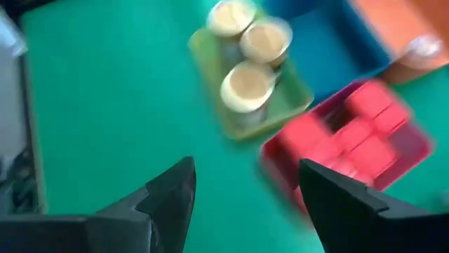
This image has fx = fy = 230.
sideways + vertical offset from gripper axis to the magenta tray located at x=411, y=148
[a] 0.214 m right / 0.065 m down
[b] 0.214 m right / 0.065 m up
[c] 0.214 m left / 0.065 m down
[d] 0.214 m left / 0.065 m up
a
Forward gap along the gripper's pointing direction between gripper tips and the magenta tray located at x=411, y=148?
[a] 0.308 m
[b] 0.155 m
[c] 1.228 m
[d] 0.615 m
b
